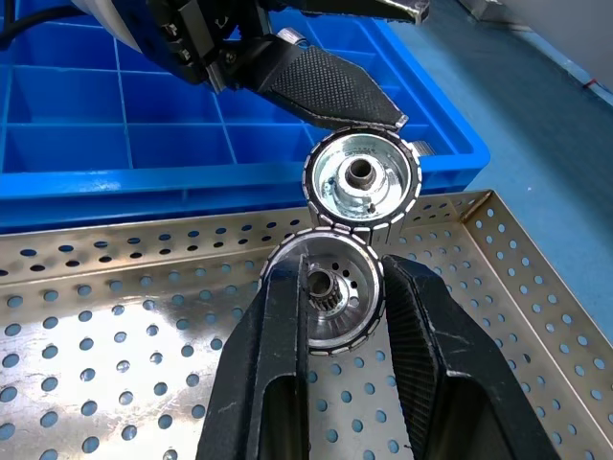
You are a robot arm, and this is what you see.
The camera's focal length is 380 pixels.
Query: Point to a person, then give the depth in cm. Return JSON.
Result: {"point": null, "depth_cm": null}
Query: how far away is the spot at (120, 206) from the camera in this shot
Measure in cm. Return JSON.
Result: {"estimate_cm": 17.5}
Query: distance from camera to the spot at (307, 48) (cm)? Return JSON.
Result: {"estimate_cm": 14.6}
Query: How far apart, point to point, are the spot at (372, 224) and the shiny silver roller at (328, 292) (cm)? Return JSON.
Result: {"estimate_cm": 2.4}
